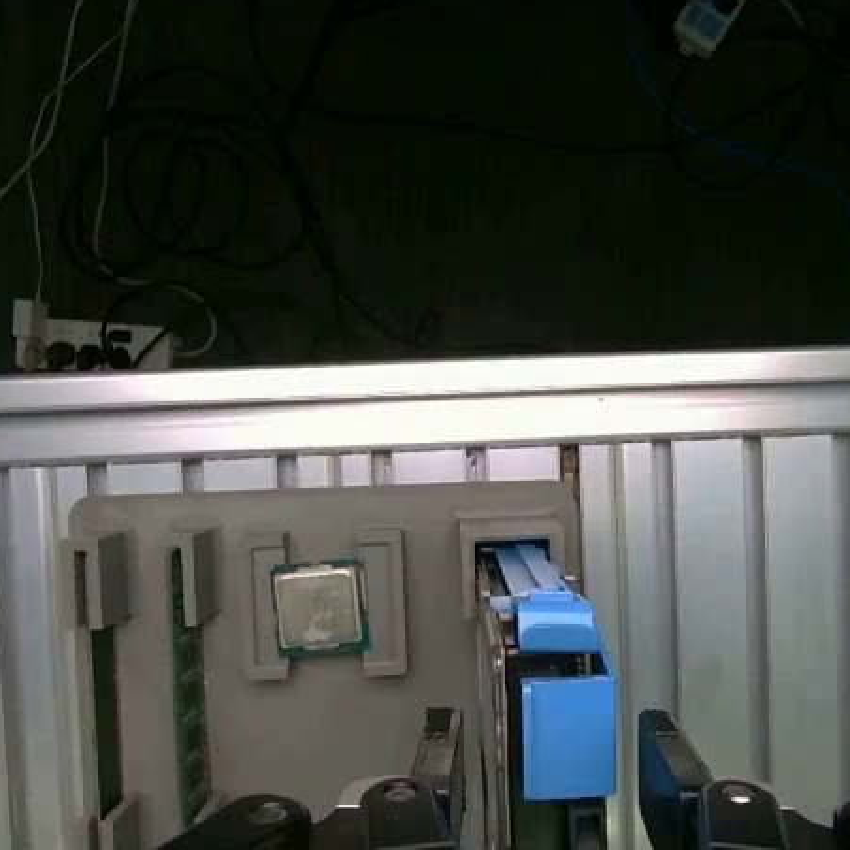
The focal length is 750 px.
Set the gripper width for the processor chip at column 321, row 605: how wide is it?
A) 0.024m
B) 0.016m
C) 0.035m
C
Find the depth of the memory stick at column 187, row 686.
A) 0.287m
B) 0.554m
A
Which one is closer to the lens, the processor chip at column 321, row 605 or the disk at column 564, row 707, in this image?
A) the disk
B) the processor chip
A
